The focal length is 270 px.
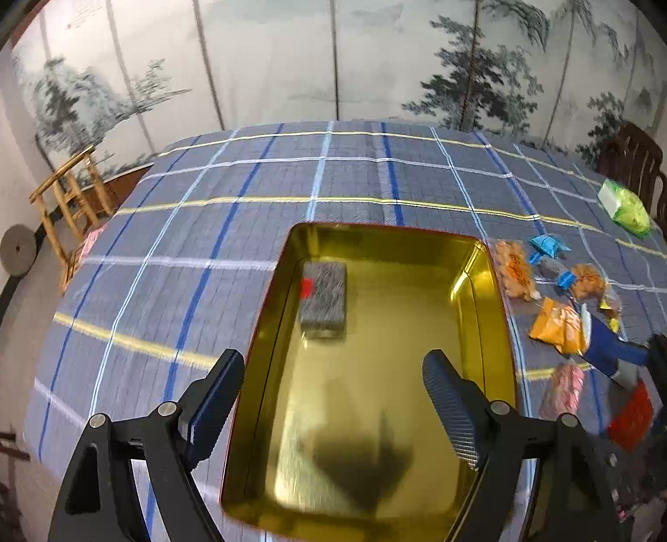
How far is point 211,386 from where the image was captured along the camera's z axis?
7.7 centimetres

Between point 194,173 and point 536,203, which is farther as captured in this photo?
point 194,173

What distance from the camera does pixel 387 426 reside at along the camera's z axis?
173 millimetres

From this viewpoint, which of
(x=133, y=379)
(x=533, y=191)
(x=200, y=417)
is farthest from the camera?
(x=533, y=191)

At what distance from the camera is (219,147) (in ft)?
1.537

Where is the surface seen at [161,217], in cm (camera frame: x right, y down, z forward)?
(-25.5, -8.2, 33.9)

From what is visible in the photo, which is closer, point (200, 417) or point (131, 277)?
point (200, 417)

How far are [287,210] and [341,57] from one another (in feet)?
2.690

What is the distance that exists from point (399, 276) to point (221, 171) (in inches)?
13.20

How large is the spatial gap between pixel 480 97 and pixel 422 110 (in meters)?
0.252

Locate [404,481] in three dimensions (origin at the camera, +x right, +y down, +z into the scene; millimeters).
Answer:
(51, 149, 146)

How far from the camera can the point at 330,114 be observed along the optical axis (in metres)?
0.946

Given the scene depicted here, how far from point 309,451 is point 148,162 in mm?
1591

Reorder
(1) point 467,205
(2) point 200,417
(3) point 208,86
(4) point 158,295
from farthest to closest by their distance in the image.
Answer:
(3) point 208,86 > (1) point 467,205 > (4) point 158,295 > (2) point 200,417

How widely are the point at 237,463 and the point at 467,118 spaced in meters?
1.193

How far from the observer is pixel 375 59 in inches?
29.34

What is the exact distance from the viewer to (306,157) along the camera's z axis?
1.328 feet

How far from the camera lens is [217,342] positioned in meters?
0.219

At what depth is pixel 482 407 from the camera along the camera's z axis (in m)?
0.068

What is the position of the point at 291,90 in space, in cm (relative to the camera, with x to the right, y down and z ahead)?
(-16.1, -69.7, 87.1)

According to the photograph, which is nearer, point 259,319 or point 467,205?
point 259,319

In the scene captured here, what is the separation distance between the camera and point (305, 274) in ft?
0.740

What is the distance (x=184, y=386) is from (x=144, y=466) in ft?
0.300
